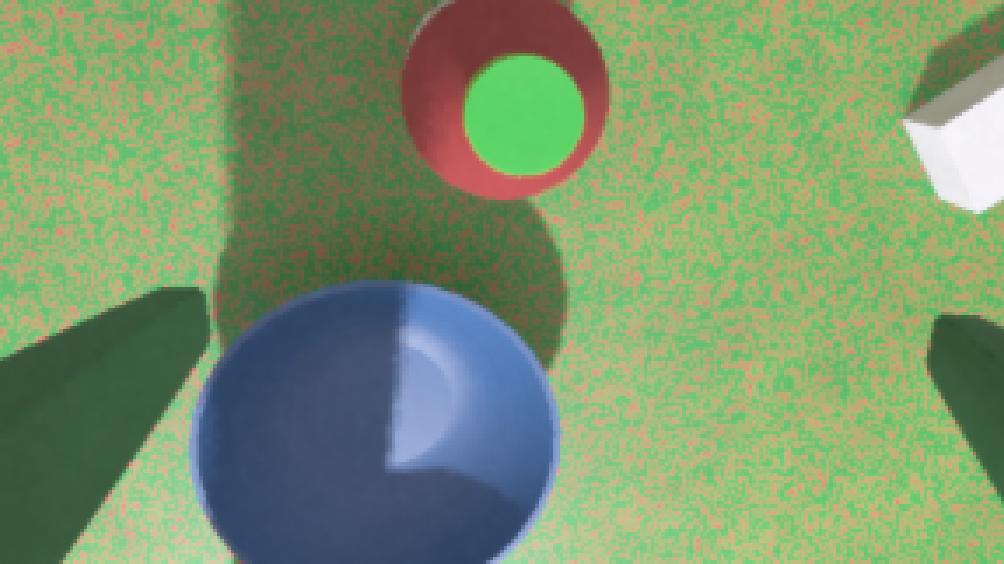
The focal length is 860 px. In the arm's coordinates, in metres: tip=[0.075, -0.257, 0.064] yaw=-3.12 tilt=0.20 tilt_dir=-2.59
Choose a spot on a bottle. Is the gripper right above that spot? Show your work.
Bottle: pixel (505, 96)
Going straight down, the gripper lands at: (498, 172)
Error right in the image ≈ 0.000 m
Error up in the image ≈ 0.024 m
Image right, in the arm's axes = (cos(yaw), sin(yaw)) = (cos(-3.12), sin(-3.12)) = (-1.000, -0.022)
Image up, in the arm's axes = (-sin(yaw), cos(yaw)) = (0.022, -1.000)
Move = error right × image right + error up × image up = 0.000 × (-1.000, -0.022) + 0.024 × (0.022, -1.000) = (0.001, -0.024) m
Target = tip + move = (0.075, -0.257) + (0.001, -0.024) = (0.076, -0.281) m
Length of the move = √(0.001² + (-0.024)²) = 0.024 m
Lined up (within 0.02 m)? 0.024 ≥ 0.02, so no
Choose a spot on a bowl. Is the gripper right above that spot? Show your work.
Bowl: pixel (376, 443)
Going straight down, the gripper lands at: (498, 172)
Error right in the image ≈ -0.043 m
Error up in the image ≈ -0.148 m
Image right, in the arm's axes = (cos(yaw), sin(yaw)) = (cos(-3.12), sin(-3.12)) = (-1.000, -0.022)
Image up, in the arm's axes = (-sin(yaw), cos(yaw)) = (0.022, -1.000)
Move = error right × image right + error up × image up = -0.043 × (-1.000, -0.022) + (-0.148) × (0.022, -1.000) = (0.040, 0.149) m
Target = tip + move = (0.075, -0.257) + (0.040, 0.149) = (0.115, -0.108) m
Length of the move = √(0.040² + 0.149²) = 0.154 m
Lined up (within 0.02 m)? 0.154 ≥ 0.02, so no
